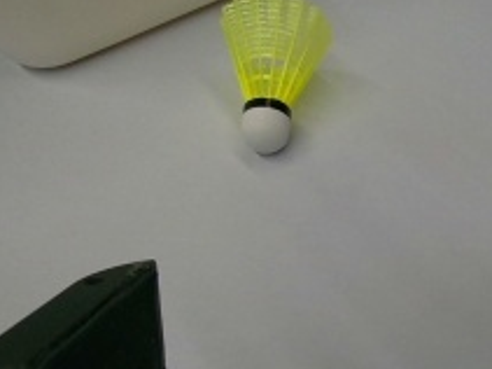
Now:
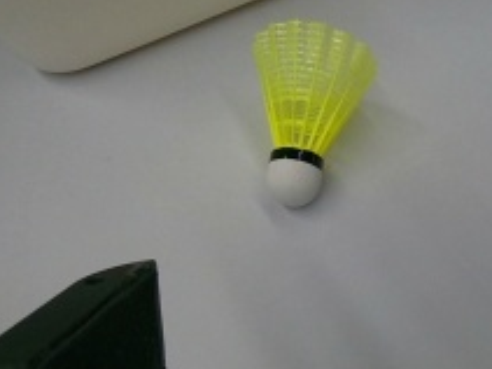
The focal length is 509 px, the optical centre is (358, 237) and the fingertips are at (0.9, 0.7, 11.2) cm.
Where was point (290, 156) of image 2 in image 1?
[260, 104]
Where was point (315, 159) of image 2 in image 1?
[283, 107]
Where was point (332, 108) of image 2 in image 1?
[294, 63]
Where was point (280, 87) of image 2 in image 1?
[247, 48]
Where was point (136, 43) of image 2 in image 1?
[116, 38]
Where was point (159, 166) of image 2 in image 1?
[143, 135]
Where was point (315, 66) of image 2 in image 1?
[277, 27]
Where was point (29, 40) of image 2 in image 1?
[17, 36]
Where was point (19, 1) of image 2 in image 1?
out of view
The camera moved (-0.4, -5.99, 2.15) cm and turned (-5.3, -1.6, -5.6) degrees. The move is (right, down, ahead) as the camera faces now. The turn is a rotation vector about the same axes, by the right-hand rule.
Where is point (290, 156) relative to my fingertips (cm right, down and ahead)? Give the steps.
Match in image 1: (260, 104)
Lens distortion: small
Without the rotation = (260, 104) rotated by (5.3, 1.6, 5.6) degrees = (288, 45)
Shift in y = 45 − 156 = -111 px
Pixels from centre = 45 − 237 = -192 px
Depth = (focal length × move down − pixels from centre × move ahead) ÷ shift = (509 × (-5.99) − (-192) × 2.15) ÷ (-111) = (-3048.91 − (-412.8)) ÷ (-111) = -2636.11 ÷ (-111) = 23.7 cm
Right of the camera = (x − centre x) × depth ÷ focal length = (290 − 358) × 23.7 ÷ 509 = -3.2 cm
Down from the camera = (y − centre y) × depth ÷ focal length = (156 − 237) × 23.7 ÷ 509 = -3.8 cm
From the fingertips = (right, down, depth) − fingertips = (-3.2, -3.8, 23.7) − (0.9, 0.7, 11.2) = (-4.1, -4.5, 12.5) cm
Between the fingers? no
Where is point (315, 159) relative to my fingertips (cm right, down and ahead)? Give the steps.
Match in image 1: (283, 107)
Lens distortion: small
Without the rotation = (283, 107) rotated by (5.3, 1.6, 5.6) degrees = (311, 50)
Shift in y = 50 − 159 = -109 px
Pixels from centre = 50 − 237 = -187 px
Depth = (focal length × move down − pixels from centre × move ahead) ÷ shift = (509 × (-5.99) − (-187) × 2.15) ÷ (-109) = (-3048.91 − (-402.05)) ÷ (-109) = -2646.86 ÷ (-109) = 24.3 cm
Right of the camera = (x − centre x) × depth ÷ focal length = (315 − 358) × 24.3 ÷ 509 = -2.1 cm
Down from the camera = (y − centre y) × depth ÷ focal length = (159 − 237) × 24.3 ÷ 509 = -3.7 cm
From the fingertips = (right, down, depth) − fingertips = (-2.1, -3.7, 24.3) − (0.9, 0.7, 11.2) = (-3.0, -4.4, 13.1) cm
Between the fingers? no
